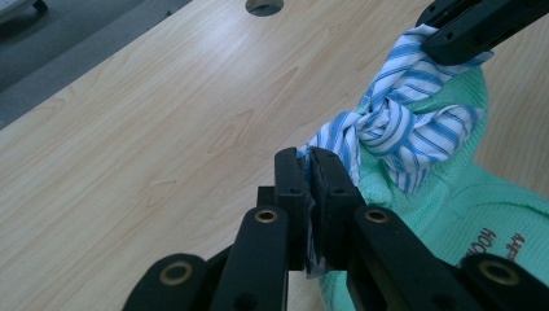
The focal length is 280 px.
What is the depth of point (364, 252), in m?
0.064
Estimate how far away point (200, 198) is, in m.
0.237
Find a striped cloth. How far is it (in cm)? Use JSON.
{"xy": [412, 139], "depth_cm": 13.6}
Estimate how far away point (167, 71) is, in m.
0.308
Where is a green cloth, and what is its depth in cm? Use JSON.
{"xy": [468, 211], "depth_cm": 21.1}
